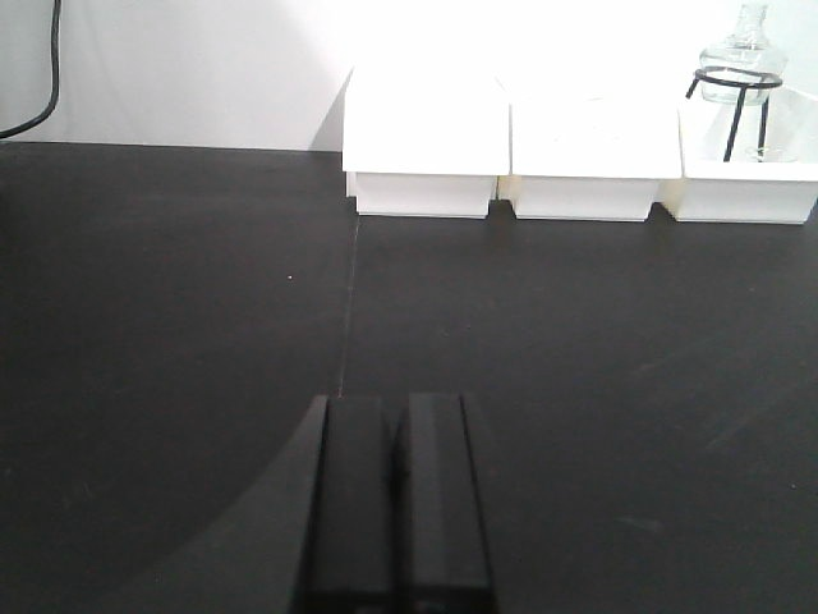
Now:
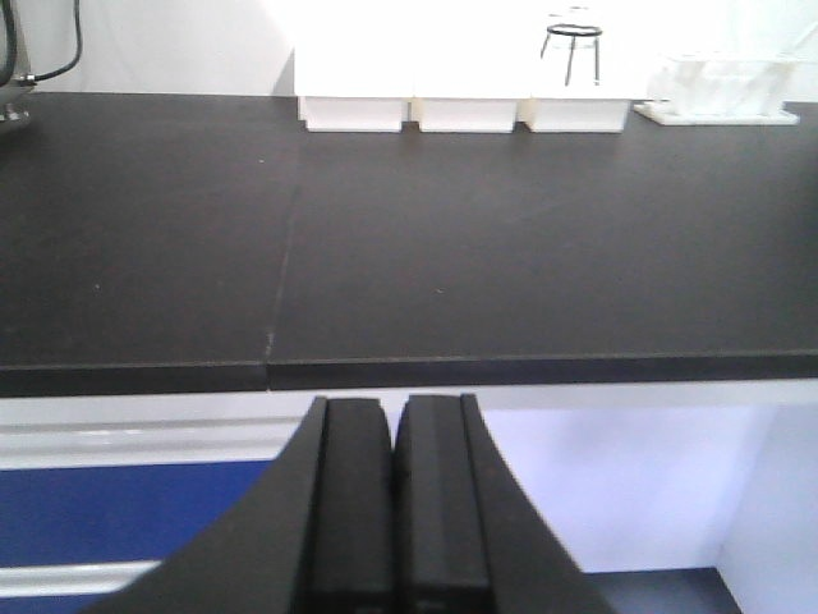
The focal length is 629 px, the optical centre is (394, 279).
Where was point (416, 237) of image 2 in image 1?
[556, 491]
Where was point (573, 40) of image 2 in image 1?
[738, 93]
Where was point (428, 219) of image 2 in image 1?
[567, 434]
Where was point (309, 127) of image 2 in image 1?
[361, 209]
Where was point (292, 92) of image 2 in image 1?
[336, 145]
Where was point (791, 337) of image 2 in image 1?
out of view
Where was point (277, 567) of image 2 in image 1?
on the gripper
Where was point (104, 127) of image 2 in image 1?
[79, 206]
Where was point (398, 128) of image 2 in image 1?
[483, 213]
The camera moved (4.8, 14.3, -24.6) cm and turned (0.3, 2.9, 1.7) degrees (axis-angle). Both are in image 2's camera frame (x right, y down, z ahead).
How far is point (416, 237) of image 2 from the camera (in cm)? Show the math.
Match in image 1: (556, 491)
Lens distortion: small
With the camera's turn undone = (556, 491) rotated by (-0.3, -2.9, -1.7) degrees = (529, 488)
Disparity in y = 488 - 237 = 251 px
Pixels from centre = 488 - 279 = 209 px
Depth = (focal length * move down - pixels from centre * move ahead) / disparity = (629 * 14.3 - 209 * (-24.6)) / 251 = (8994.7 - (-5141.4)) / 251 = 14136.1 / 251 = 56.3 cm
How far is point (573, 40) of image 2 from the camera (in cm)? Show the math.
Match in image 1: (738, 93)
Lens distortion: small
With the camera's turn undone = (738, 93) rotated by (-0.3, -2.9, -1.7) degrees = (692, 92)
Disparity in x = 692 - 573 = 119 px
Pixels from centre = 692 - 394 = 298 px
Depth = (focal length * move right - pixels from centre * move ahead) / disparity = (629 * 4.8 - 298 * (-24.6)) / 119 = (3019.2 - (-7330.8)) / 119 = 10350 / 119 = 87.0 cm
